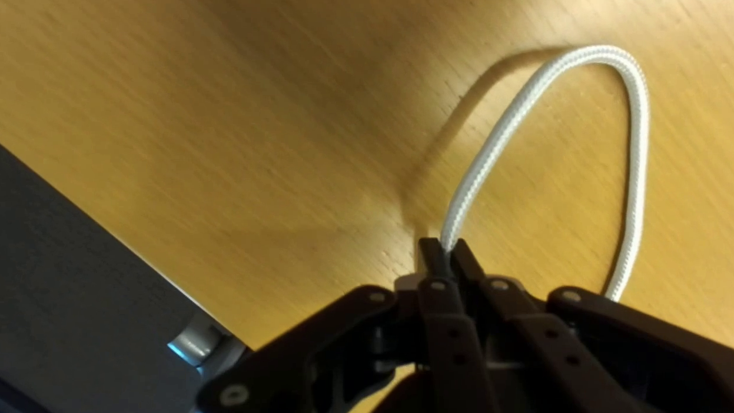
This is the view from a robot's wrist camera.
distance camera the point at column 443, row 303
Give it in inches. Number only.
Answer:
4.6
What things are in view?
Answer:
White cord, wooden surface, black gripper, metallic cylindrical part
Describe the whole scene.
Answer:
A black gripper reaches in from the bottom of the view, with a white braided cord at its fingertips. The cord curves in a loop over a light wood-grain surface. A dark area lies beyond the surface's edge at the lower left, with a shiny metallic part near it.
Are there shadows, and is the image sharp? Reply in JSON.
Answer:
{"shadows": true, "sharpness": "slightly soft"}
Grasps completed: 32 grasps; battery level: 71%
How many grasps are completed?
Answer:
32 grasps have been completed.
